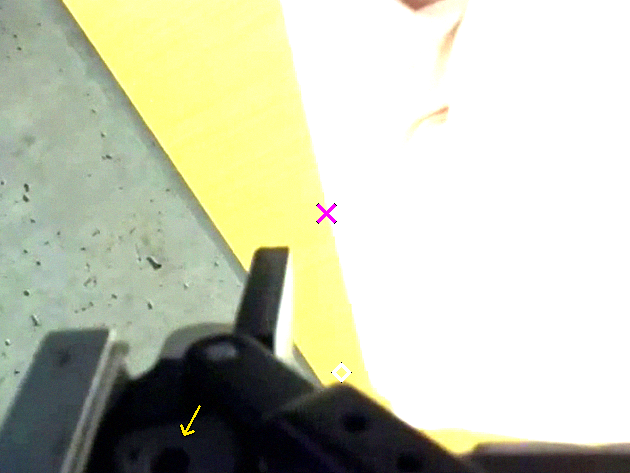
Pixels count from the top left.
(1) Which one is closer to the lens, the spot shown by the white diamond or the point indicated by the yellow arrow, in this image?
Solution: the point indicated by the yellow arrow
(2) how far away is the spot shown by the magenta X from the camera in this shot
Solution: 491mm
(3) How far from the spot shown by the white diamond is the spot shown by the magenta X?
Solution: 132mm
